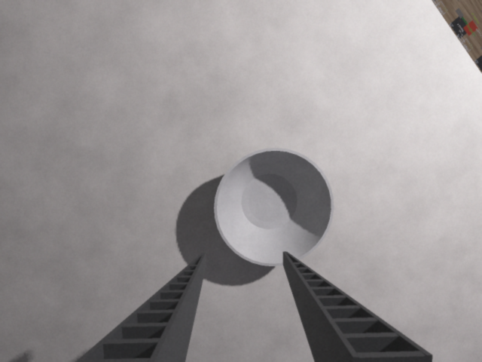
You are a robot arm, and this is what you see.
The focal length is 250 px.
how much do we shift the wrist sideways to center the fingers on the bowl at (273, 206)
Answer in inches. Format: JSON Use signs: + is right. Answer: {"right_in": 1.6}
how much do we shift the wrist sideways to center the fingers on the point at (59, 106)
Answer in inches. Format: JSON Count right as positive. Answer: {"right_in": -8.4}
how much do we shift the wrist sideways to center the fingers on the point at (24, 240)
Answer in inches. Format: JSON Use signs: + is right. Answer: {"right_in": -10.5}
